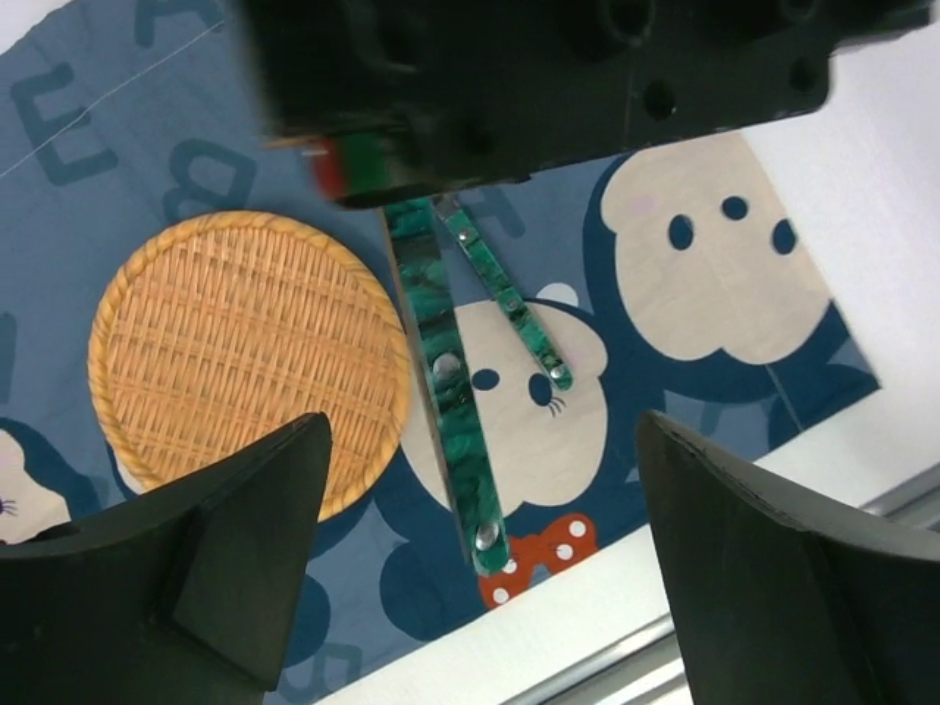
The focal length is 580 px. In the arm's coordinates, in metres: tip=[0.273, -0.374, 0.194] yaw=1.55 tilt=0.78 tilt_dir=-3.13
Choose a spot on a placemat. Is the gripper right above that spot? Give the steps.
Placemat: pixel (664, 268)
Spot straight below the gripper: (481, 427)
Gap right in the picture ~ 0.094 m
Gap up in the picture ~ 0.050 m
Picture right, in the arm's axes = (cos(yaw), sin(yaw)) = (cos(1.55), sin(1.55)) = (0.021, 1.000)
Picture up, in the arm's axes = (-sin(yaw), cos(yaw)) = (-1.000, 0.021)
Move = gap right * picture right + gap up * picture up = 0.094 * (0.021, 1.000) + 0.050 * (-1.000, 0.021) = (-0.048, 0.095) m
New position = tip + move = (0.273, -0.374) + (-0.048, 0.095) = (0.225, -0.279) m
Length of the move = sqrt((-0.048)**2 + 0.095**2) = 0.106 m
Lined up (within 0.02 m)? 0.106 >= 0.02, so no
